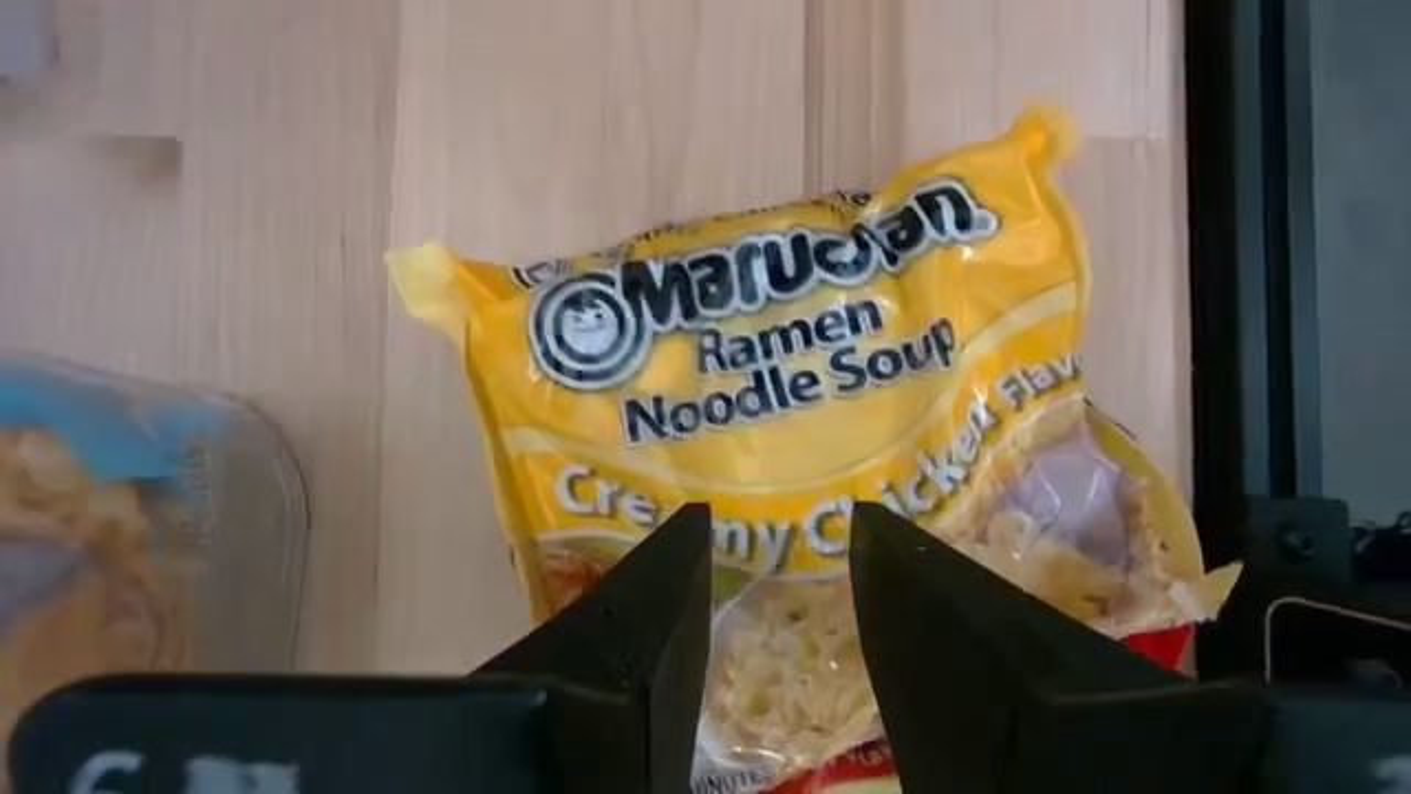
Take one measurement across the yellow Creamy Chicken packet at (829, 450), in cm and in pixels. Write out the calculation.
Actual size ≈ 11.3 cm
Edges: (519, 570), (1079, 355)
Size in pixels = √((1079 - 519)² + (570 - 355)²) = 600 px
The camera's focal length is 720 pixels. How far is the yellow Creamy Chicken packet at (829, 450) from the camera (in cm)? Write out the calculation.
Distance from the camera = focal length · actual size / size in pixels = 720 · 11.3 / 600 = 13.6 cm
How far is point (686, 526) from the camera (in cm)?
9.4
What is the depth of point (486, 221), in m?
0.161
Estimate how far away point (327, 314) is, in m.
0.159
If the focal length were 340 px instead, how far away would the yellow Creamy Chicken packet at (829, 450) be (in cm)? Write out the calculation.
Distance from the camera = focal length · actual size / size in pixels = 340 · 11.3 / 600 = 6.4 cm
